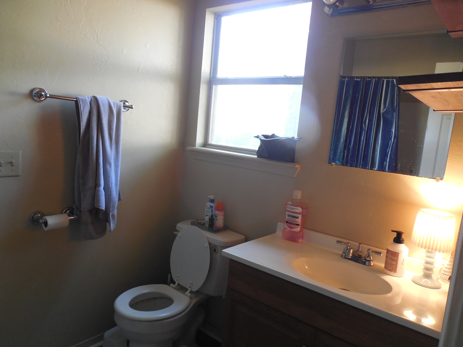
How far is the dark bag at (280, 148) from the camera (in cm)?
190.8
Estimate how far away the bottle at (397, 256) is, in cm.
143.7
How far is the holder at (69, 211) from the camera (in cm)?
166.0
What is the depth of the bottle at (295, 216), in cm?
178.0
